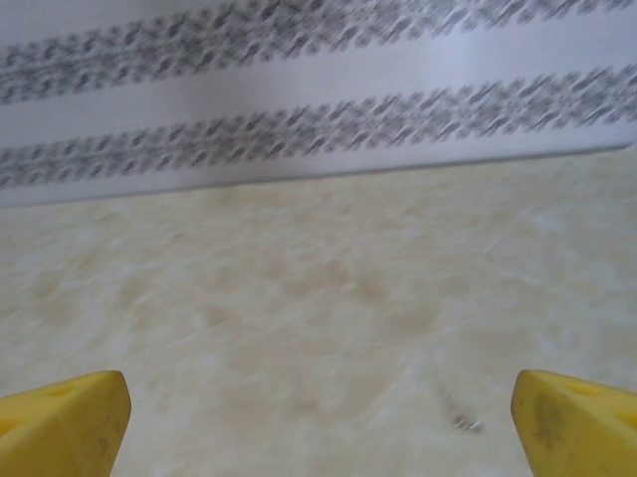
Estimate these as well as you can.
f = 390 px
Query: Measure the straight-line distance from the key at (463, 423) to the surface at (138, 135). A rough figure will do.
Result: 55 cm.
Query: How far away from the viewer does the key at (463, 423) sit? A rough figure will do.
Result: 29 cm.
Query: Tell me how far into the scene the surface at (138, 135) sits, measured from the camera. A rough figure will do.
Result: 57 cm.
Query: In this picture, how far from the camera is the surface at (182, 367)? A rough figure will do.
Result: 37 cm.
